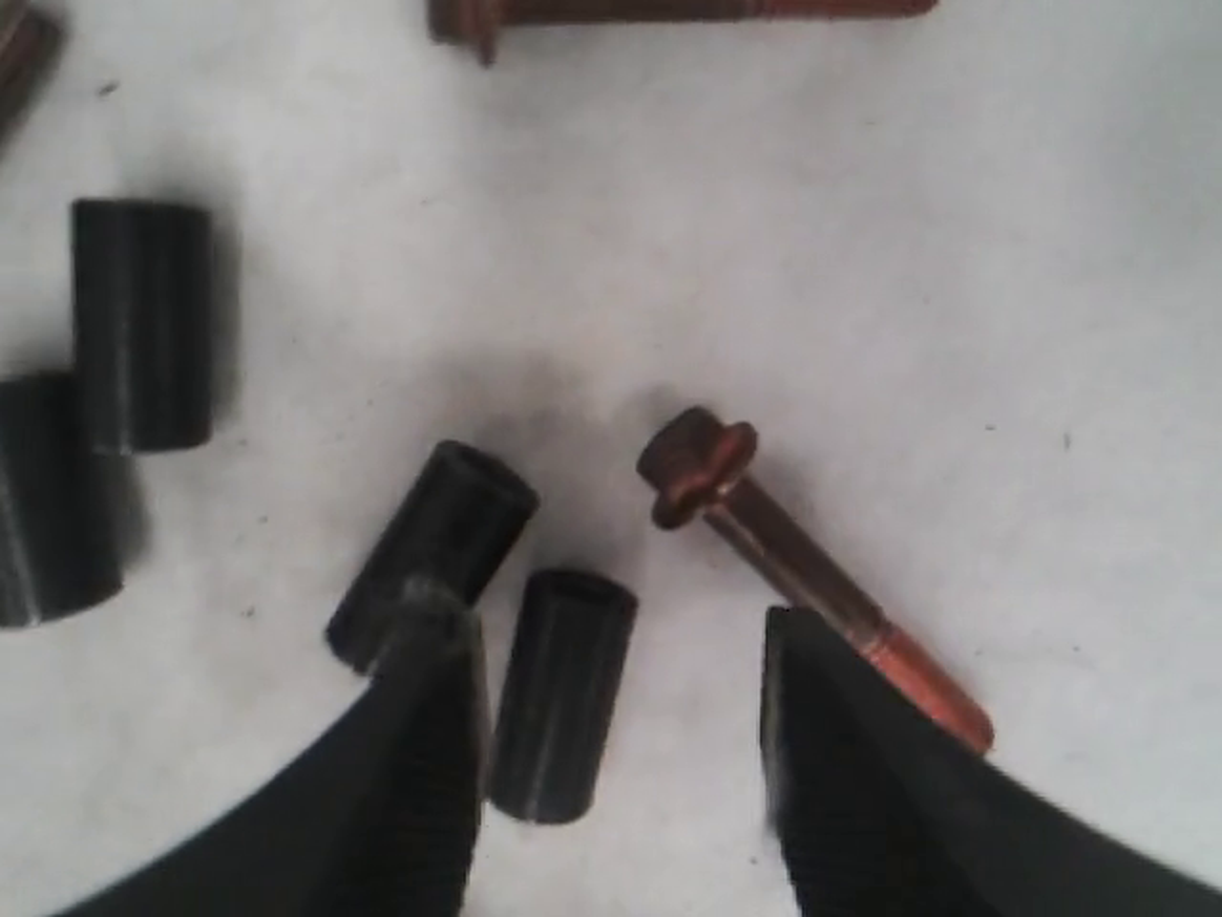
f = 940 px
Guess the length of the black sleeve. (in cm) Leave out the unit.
3.7
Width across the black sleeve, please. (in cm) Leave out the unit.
1.7
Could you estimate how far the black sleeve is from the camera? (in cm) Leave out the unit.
13.9
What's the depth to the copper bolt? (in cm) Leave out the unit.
14.4
